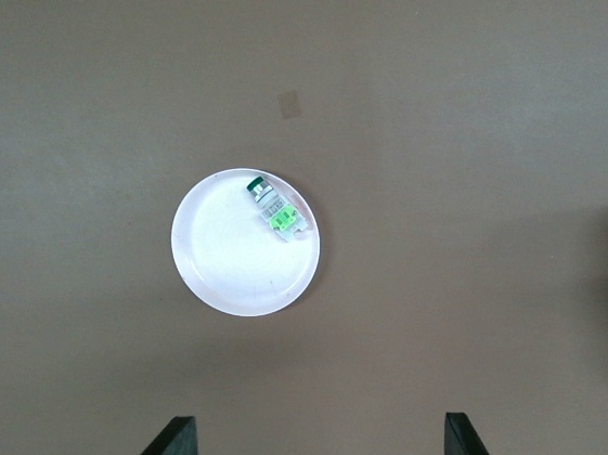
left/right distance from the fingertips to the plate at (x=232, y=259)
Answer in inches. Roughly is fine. left by 6
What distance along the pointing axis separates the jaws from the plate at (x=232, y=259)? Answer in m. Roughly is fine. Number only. 0.38
